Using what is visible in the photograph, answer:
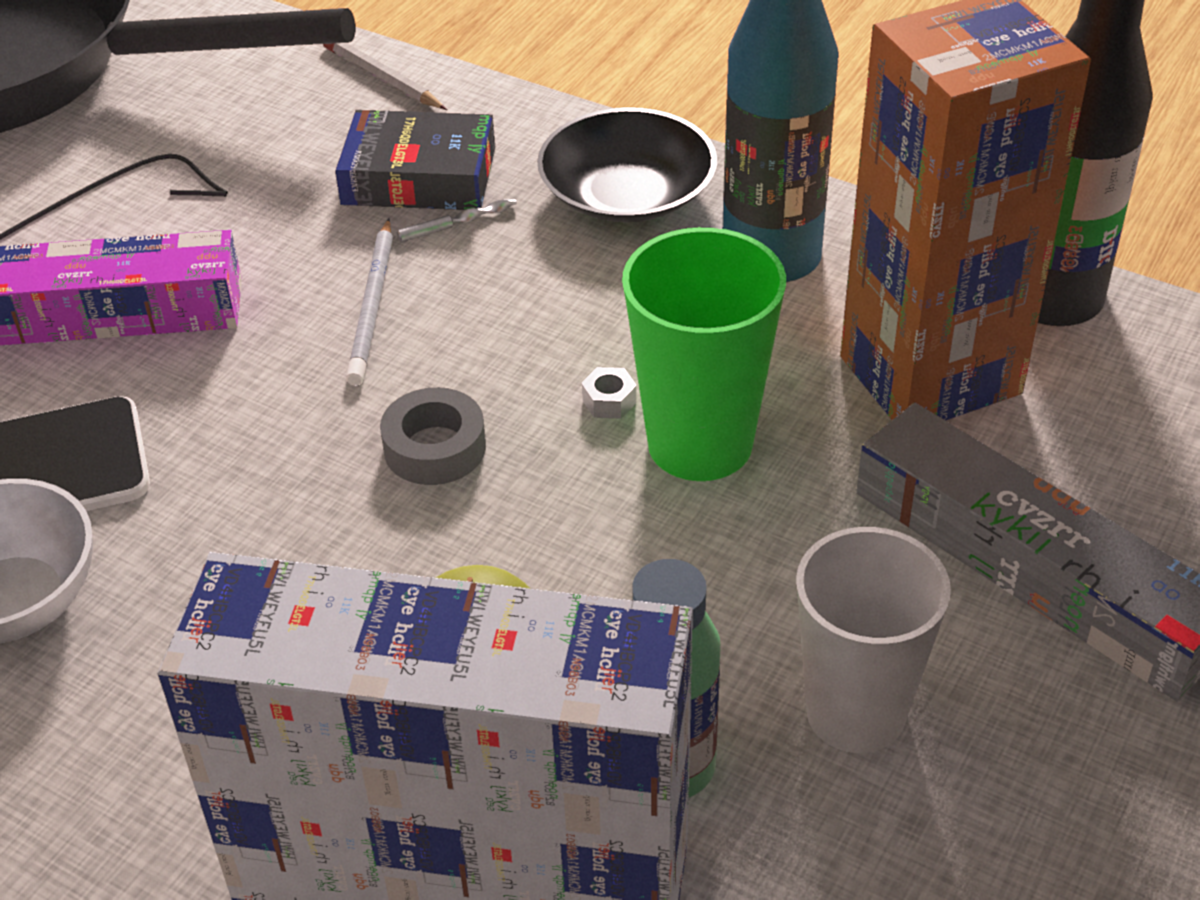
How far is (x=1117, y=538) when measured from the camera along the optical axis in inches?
32.88

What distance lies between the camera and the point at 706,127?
2.59 meters

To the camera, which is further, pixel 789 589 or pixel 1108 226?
pixel 1108 226

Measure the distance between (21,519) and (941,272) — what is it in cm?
47.6

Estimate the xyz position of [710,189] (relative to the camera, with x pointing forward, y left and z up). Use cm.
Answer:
(109.7, -6.9, 16.2)

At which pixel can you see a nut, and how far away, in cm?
(609, 401), 94.6 cm

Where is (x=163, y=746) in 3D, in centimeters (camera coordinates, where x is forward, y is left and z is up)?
(80.9, 20.1, -13.6)

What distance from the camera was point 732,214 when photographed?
1013 mm

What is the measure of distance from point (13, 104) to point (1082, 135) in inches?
26.33

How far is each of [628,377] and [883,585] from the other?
0.744 feet

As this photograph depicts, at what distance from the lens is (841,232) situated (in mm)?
1064

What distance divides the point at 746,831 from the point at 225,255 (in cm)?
45.5

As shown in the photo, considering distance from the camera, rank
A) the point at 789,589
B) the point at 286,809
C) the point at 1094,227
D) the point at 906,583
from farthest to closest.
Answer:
the point at 1094,227, the point at 789,589, the point at 906,583, the point at 286,809

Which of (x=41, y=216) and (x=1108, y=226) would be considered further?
(x=41, y=216)

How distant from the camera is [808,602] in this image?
742mm

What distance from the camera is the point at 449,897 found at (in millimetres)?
711

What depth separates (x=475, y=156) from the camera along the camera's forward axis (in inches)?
42.58

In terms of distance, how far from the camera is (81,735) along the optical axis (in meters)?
0.81
